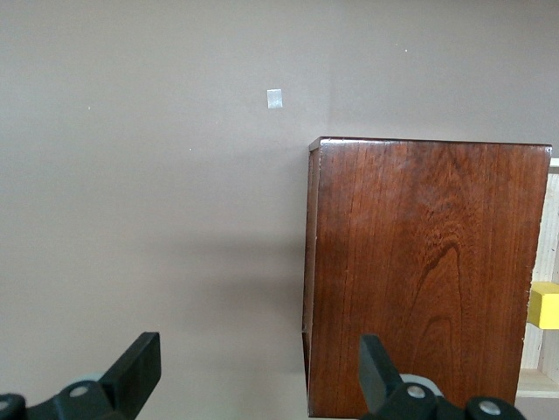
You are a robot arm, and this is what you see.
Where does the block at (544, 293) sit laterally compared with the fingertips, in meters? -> 0.353 meters right
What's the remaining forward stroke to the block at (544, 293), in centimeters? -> 27.1 centimeters
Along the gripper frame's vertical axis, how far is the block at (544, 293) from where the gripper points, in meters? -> 0.066 meters down
